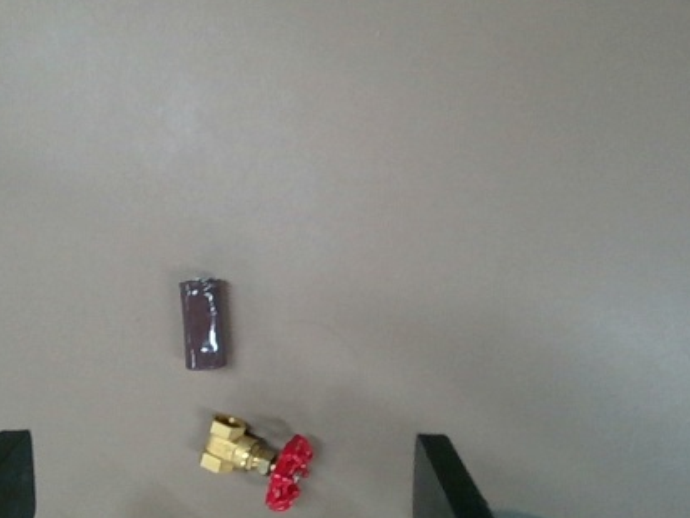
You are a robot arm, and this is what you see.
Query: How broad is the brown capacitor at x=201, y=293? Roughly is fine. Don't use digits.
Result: one inch
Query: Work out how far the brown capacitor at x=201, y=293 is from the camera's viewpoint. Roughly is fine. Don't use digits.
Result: eighteen inches
